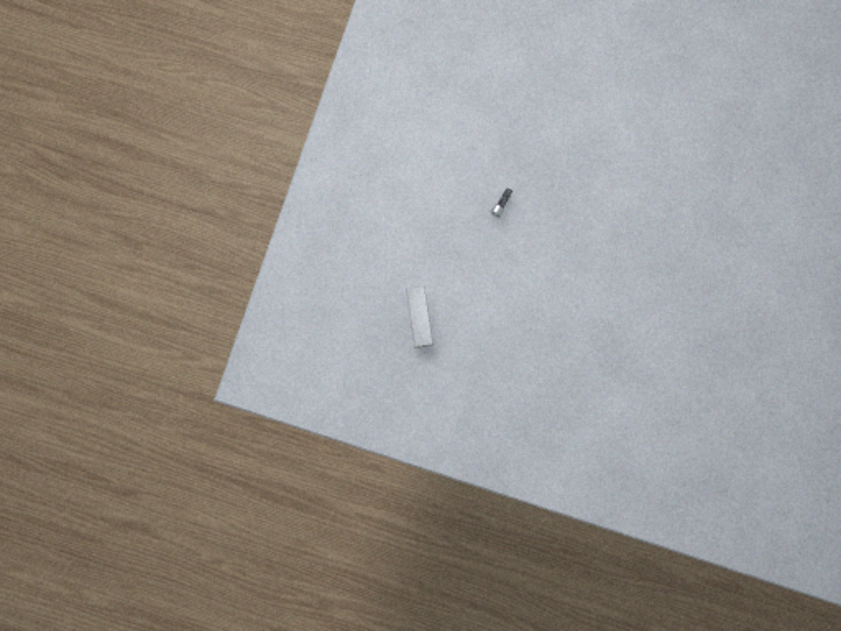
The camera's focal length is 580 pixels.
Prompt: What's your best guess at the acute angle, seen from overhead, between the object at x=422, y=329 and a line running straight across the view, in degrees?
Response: around 82 deg

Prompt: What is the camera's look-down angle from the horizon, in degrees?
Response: around 84 deg

